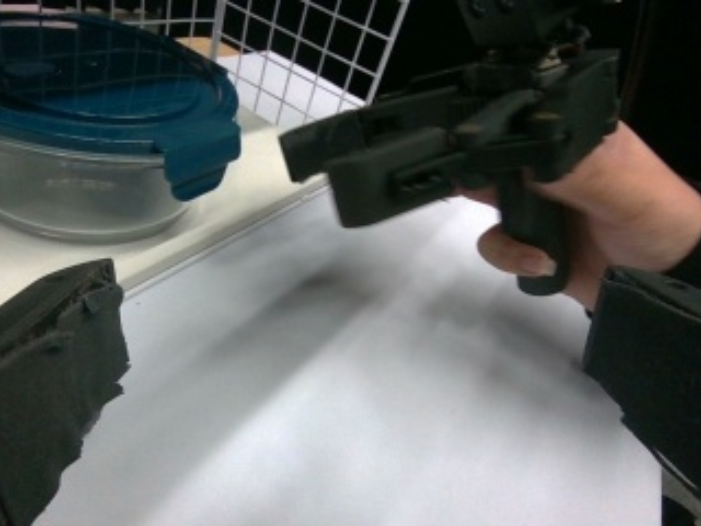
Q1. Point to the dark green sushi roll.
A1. I don't see a dark green sushi roll.

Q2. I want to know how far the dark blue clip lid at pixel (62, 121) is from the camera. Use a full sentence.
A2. The dark blue clip lid at pixel (62, 121) sits 186 mm from the camera.

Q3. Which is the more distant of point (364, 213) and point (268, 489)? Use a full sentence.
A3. Out of point (364, 213) and point (268, 489), the one further from the camera is point (268, 489).

